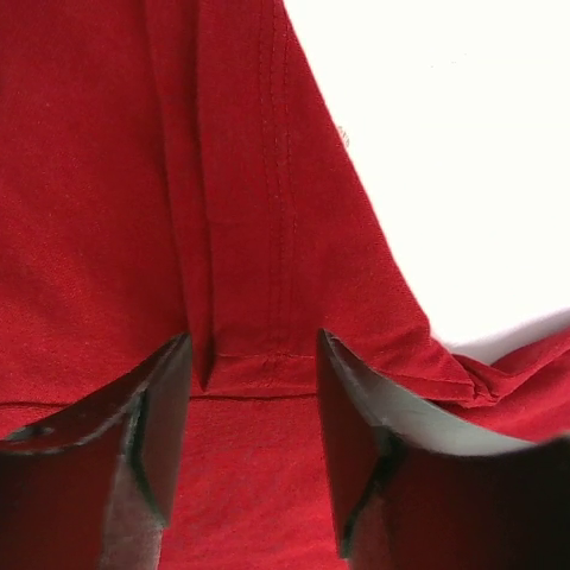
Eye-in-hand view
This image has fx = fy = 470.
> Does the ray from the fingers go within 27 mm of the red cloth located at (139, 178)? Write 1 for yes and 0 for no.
0
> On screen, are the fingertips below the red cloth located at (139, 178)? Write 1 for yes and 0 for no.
1
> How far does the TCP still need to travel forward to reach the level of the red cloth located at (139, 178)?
approx. 2.4 cm
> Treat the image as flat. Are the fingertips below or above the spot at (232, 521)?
above
